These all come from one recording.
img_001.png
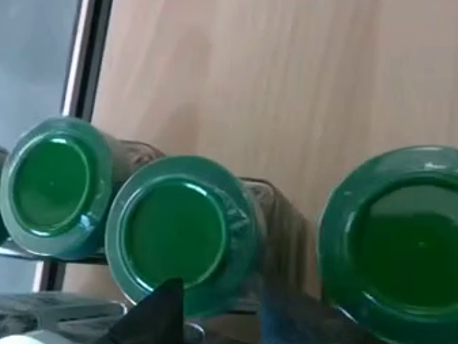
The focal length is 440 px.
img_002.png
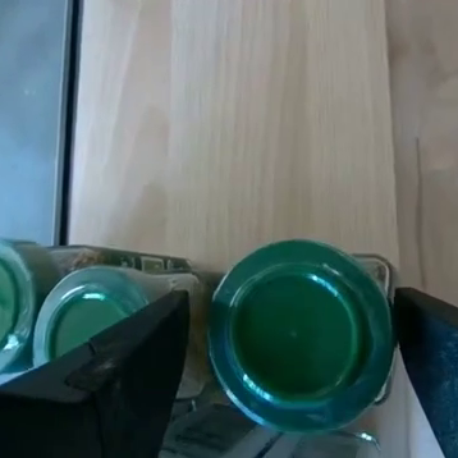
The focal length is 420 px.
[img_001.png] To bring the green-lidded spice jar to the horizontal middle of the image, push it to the right.
